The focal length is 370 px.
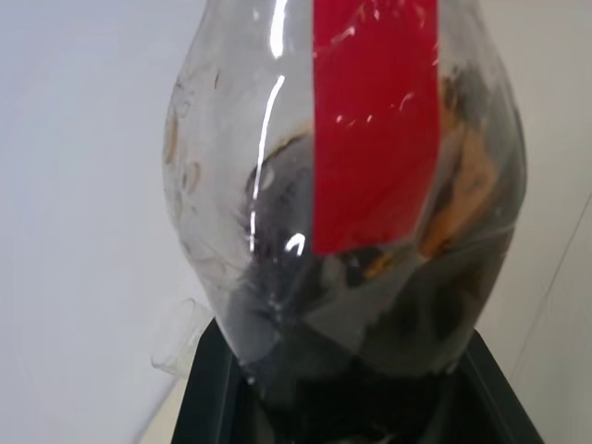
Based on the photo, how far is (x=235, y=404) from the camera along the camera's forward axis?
0.064 metres

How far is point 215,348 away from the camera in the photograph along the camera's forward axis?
0.073 metres

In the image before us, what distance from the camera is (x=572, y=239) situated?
267mm

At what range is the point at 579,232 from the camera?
10.46 inches

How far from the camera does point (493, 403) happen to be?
0.215ft
